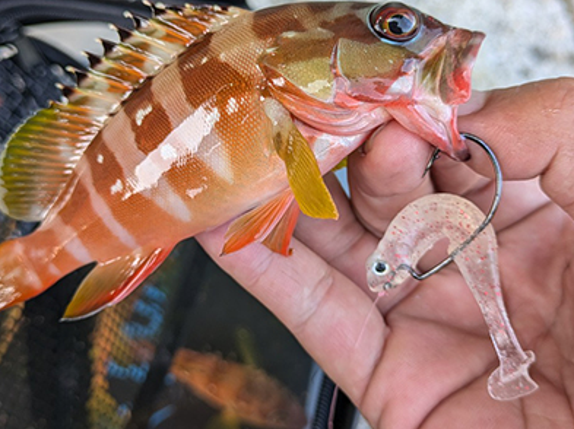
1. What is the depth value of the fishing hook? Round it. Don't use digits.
sixteen centimetres
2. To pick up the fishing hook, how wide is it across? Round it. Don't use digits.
two centimetres
